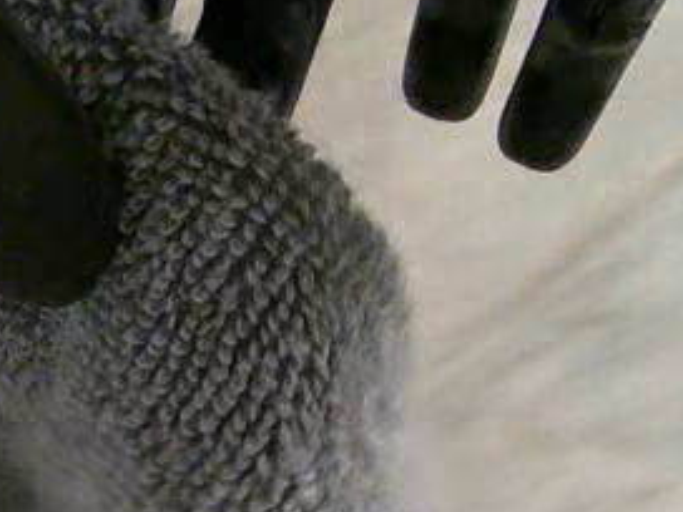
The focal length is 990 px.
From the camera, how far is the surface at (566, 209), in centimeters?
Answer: about 73.1 centimeters
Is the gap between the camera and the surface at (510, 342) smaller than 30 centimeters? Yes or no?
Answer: no
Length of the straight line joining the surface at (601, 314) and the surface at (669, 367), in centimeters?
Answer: about 5.3 centimeters
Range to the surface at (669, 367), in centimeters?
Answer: about 65.9 centimeters
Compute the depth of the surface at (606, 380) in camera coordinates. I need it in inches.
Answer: about 26.0 inches
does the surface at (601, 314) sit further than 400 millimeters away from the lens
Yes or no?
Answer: yes
